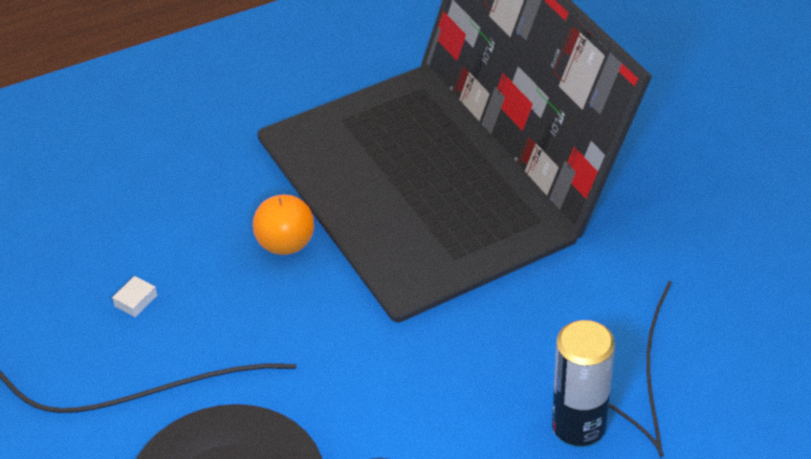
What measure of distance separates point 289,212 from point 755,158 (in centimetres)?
54.4

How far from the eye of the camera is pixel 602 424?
1.405 metres

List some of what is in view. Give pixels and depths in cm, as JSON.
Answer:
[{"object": "can", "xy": [582, 382], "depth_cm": 134.4}, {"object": "block", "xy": [135, 296], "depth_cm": 155.5}]

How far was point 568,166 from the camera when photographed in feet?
5.232

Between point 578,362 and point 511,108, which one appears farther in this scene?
point 511,108

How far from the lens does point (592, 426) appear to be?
4.576ft

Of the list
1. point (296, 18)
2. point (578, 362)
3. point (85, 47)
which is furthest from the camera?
point (85, 47)

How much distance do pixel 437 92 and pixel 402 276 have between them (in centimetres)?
30.2

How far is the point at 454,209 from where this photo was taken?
1.631 metres

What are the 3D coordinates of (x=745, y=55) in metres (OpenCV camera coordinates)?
(0.421, -0.215, 1.817)

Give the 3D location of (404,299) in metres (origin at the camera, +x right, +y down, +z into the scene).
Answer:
(-0.002, 0.074, 1.543)

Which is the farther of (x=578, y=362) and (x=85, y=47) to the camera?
(x=85, y=47)

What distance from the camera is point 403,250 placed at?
1.593 metres

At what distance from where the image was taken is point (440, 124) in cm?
173.0

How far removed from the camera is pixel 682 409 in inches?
56.95

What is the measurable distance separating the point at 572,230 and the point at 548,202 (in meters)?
0.049

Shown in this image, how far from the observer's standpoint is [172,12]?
3391 mm

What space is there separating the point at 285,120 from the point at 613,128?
1.380ft
